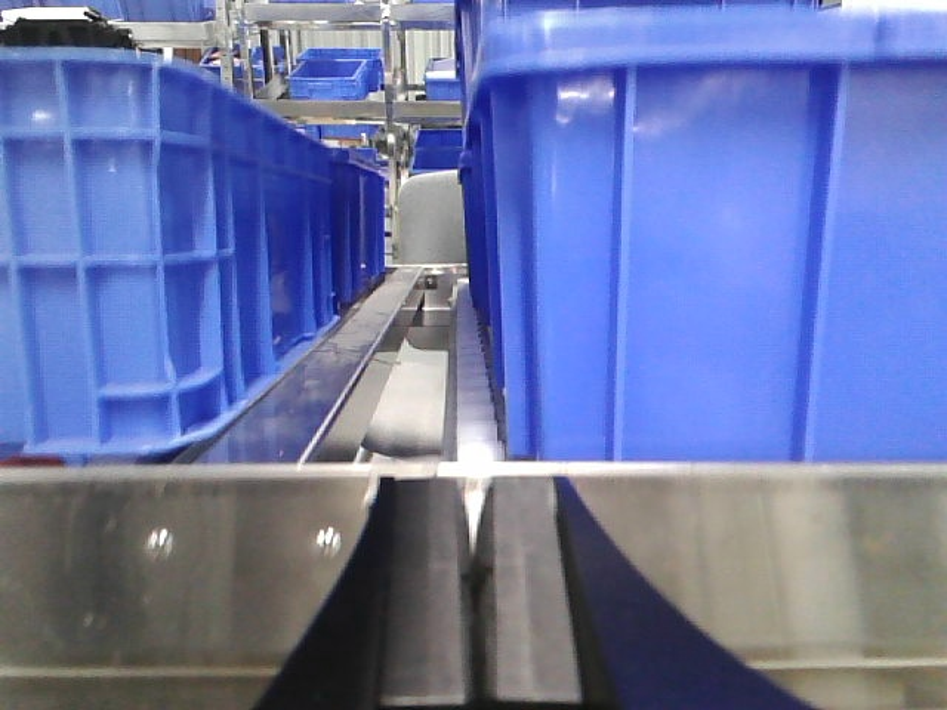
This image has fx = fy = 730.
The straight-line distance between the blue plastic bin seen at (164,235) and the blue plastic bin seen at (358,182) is 21 inches.
